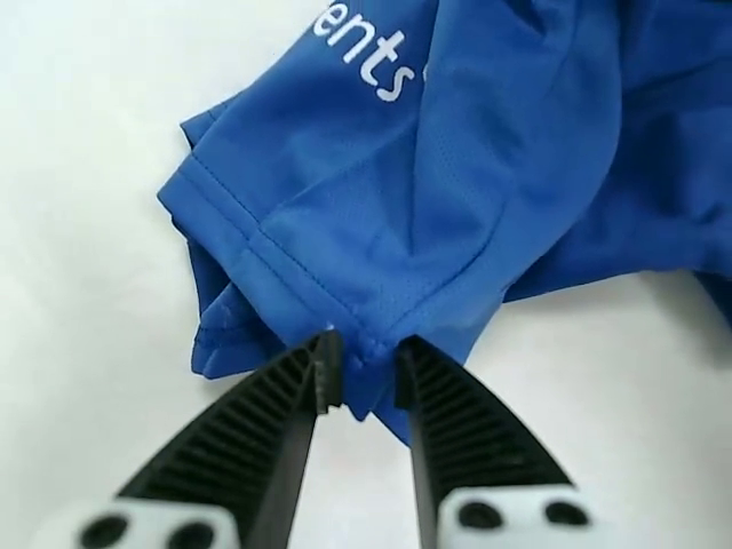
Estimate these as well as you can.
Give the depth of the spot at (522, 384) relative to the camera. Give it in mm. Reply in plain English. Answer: The camera is separated from the spot at (522, 384) by 197 mm.
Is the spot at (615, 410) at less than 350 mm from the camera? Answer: Yes.
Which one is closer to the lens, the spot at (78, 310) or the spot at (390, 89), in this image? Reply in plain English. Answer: The spot at (78, 310) and the spot at (390, 89) differ in depth, and the closer of them is the spot at (390, 89).
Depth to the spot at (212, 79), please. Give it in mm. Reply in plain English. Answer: Relative to the camera, the spot at (212, 79) sits at a depth of 211 mm.
